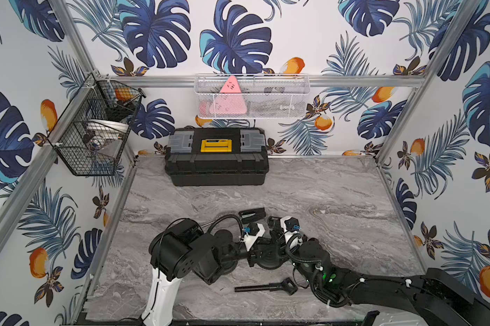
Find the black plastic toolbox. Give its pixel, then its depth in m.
(196, 156), 0.995 m
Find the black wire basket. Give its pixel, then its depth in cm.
(89, 138), 85.1 cm
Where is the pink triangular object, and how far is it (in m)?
(230, 99), 0.938 m
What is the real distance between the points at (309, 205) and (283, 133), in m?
0.34
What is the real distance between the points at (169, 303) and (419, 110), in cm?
110.7
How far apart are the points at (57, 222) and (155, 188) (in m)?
0.40
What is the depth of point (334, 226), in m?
1.01
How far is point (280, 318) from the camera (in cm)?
80.4
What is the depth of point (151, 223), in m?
1.01
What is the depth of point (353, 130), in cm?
115.8
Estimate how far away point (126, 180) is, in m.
1.21
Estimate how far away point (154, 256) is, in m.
0.56
